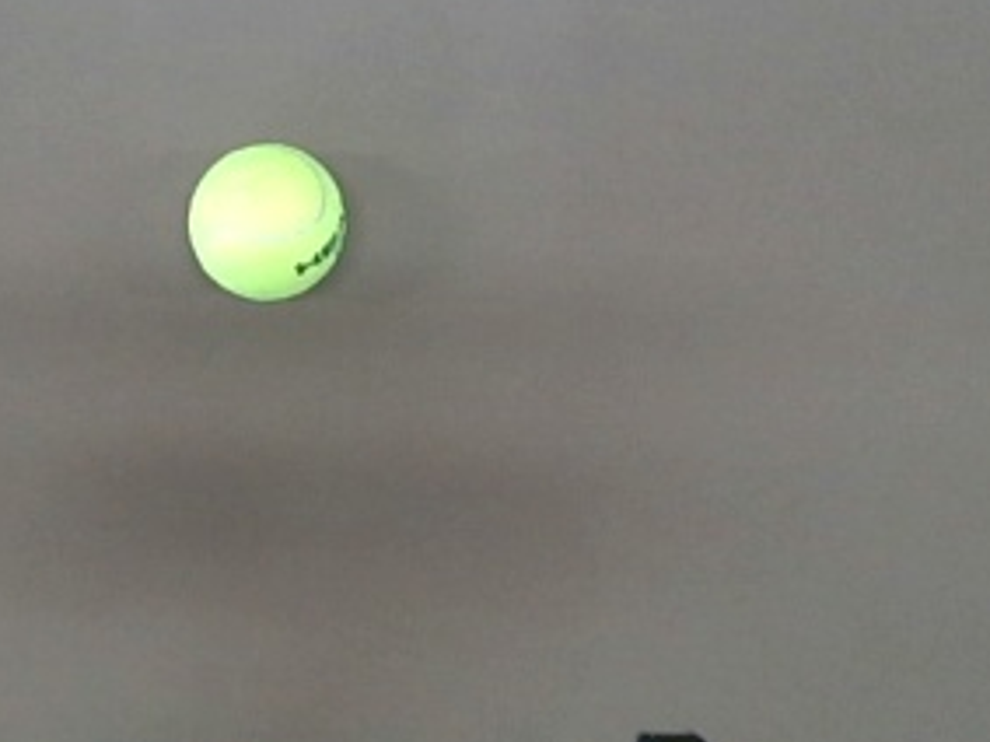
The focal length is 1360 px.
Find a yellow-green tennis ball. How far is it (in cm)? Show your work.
Position in the image: (264, 208)
Opposite edges: (190, 222), (344, 222)
Size in pixels = 344 - 190 = 154 px
Real size ≈ 6.3 cm
Distance = focal length * real size / size in pixels = 1360 * 6.3 / 154 = 55.6 cm
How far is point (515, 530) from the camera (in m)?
0.637
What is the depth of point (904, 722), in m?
0.652
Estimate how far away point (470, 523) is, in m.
0.637
